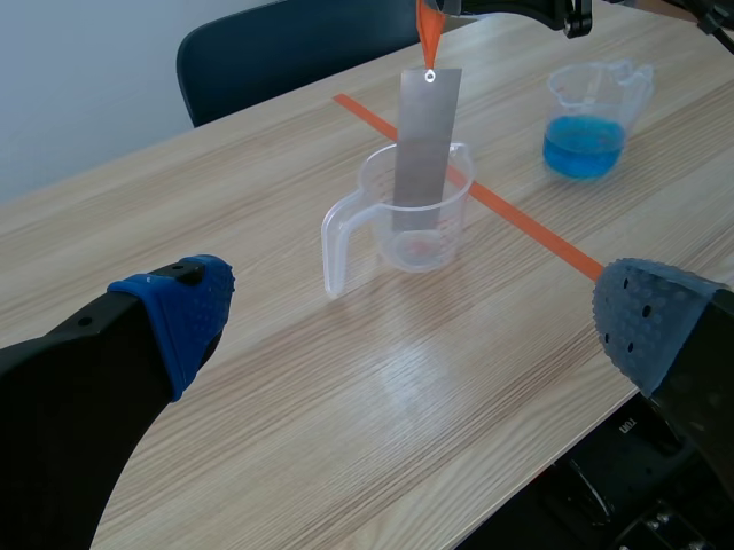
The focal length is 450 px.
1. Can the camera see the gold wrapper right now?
nope
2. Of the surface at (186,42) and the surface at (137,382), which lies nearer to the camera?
the surface at (137,382)
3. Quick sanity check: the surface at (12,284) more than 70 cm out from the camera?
nope
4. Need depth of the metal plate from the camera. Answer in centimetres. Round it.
33 cm
